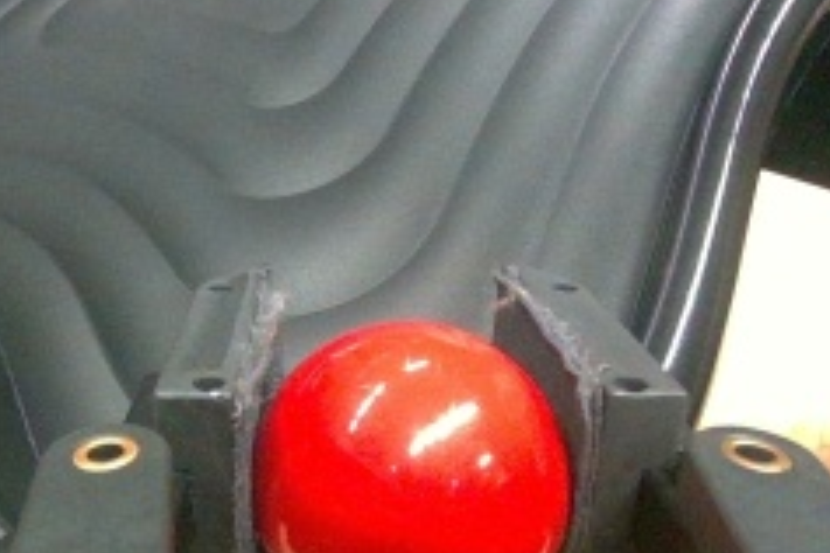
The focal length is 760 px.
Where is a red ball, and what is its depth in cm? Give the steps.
Location: (411, 481)
Opposite edges: (257, 488), (569, 488)
Span in pixels = 569 − 257 = 312 px
True span ≈ 3.3 cm
Depth = focal length × true span / span in pixels = 760 × 3.3 / 312 = 8.0 cm
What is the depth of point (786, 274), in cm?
38.3
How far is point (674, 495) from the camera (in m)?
0.07
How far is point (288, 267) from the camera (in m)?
0.17
